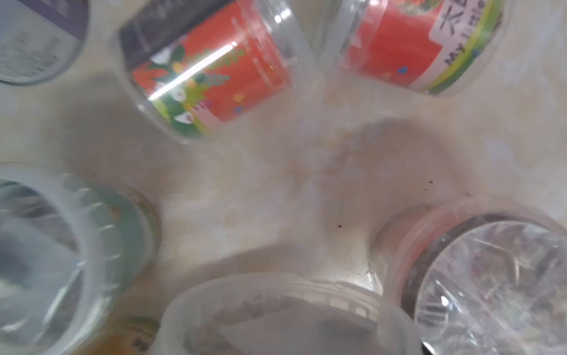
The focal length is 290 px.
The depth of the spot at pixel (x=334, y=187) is 16.7 cm.
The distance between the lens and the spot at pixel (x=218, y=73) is 11.5 cm.
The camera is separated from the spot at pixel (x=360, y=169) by 16.6 cm.
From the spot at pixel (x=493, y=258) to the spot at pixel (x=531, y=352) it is 3.3 cm.
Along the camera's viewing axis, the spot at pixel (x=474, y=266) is 10.1 cm out.
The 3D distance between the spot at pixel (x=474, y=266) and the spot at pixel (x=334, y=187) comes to 8.1 cm.
